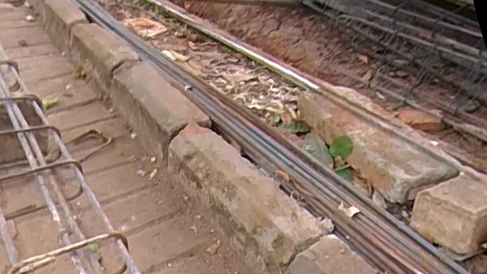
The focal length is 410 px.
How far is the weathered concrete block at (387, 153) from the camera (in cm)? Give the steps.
Edges: (299, 96), (449, 179)
True size: about 38.7 cm
Size in the image = sqrt((449 - 299)^2 + (179 - 96)^2) = 171 px
Depth = focal length * true size / size in the image = 410 * 38.7 / 171 = 92.8 cm
